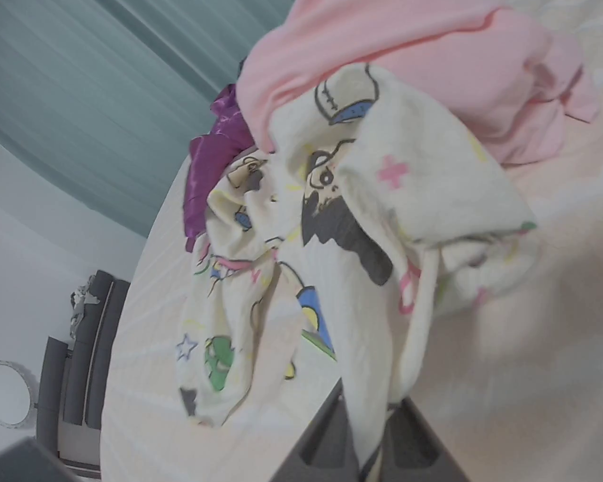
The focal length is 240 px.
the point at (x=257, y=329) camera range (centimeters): 18.8
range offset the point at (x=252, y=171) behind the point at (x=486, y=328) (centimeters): 11.2
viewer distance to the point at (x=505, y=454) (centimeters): 5.0
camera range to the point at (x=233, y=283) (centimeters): 20.1
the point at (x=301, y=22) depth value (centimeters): 10.3
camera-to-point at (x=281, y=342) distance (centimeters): 16.3
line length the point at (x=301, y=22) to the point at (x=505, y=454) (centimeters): 21.4
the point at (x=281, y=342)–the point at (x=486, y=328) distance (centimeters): 12.8
